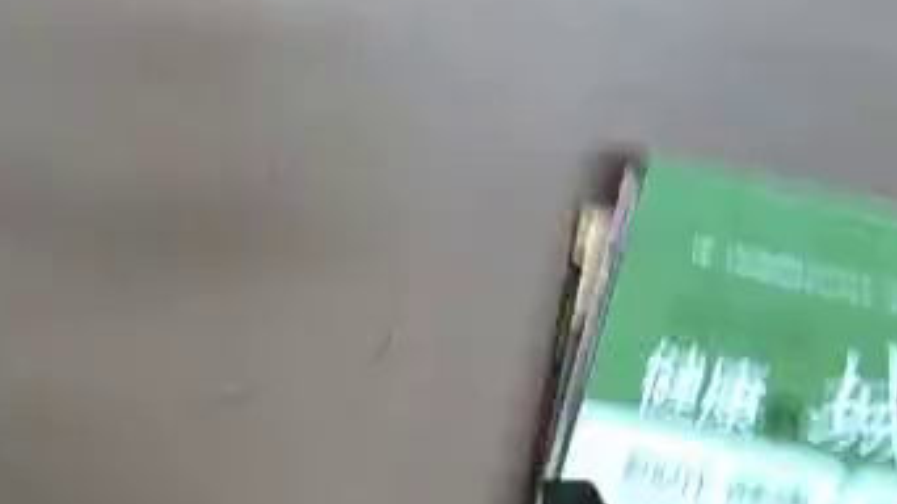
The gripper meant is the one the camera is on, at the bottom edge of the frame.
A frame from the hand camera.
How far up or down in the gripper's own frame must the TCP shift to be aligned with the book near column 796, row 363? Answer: down by 0.076 m
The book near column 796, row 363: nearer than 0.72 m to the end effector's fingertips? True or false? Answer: true
